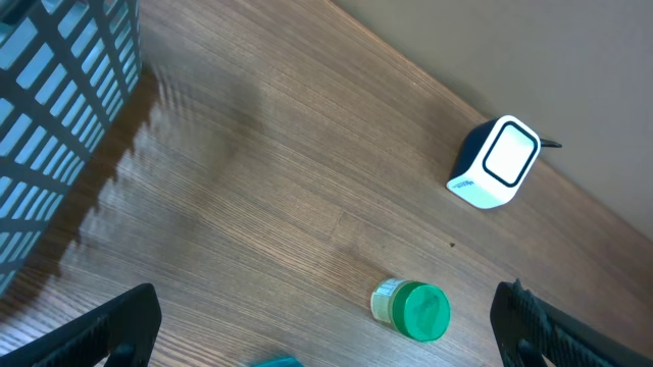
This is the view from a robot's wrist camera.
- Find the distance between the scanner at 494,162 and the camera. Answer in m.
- Around 0.477 meters.
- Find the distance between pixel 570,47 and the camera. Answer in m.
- Around 0.422 meters.
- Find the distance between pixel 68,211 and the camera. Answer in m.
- Around 0.349 meters.
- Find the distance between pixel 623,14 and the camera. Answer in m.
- Around 0.367 meters.
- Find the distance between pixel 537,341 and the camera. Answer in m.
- Around 0.075 meters.
